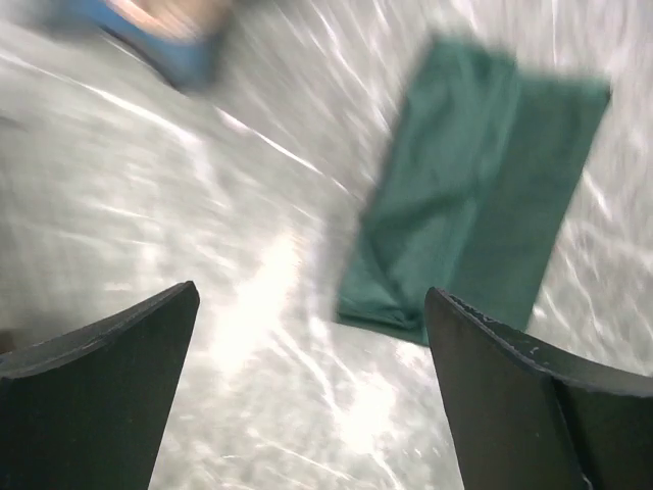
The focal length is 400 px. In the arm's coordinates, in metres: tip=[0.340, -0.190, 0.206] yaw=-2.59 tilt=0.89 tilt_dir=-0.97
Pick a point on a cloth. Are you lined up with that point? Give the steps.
Cloth: pixel (463, 216)
Going straight down, the gripper lands at: (331, 270)
Error right in the picture ≈ 0.109 m
Error up in the picture ≈ 0.047 m
Picture right, in the arm's axes = (cos(yaw), sin(yaw)) = (cos(-2.59), sin(-2.59)) = (-0.852, -0.524)
Picture up, in the arm's axes = (-sin(yaw), cos(yaw)) = (0.524, -0.852)
Move = error right × picture right + error up × picture up = 0.109 × (-0.852, -0.524) + 0.047 × (0.524, -0.852) = (-0.068, -0.097) m
Goal = tip + move = (0.340, -0.190) + (-0.068, -0.097) = (0.272, -0.287) m
Length of the move = √((-0.068)² + (-0.097)²) = 0.118 m
Lined up (within 0.02 m)? 0.118 ≥ 0.02, so no
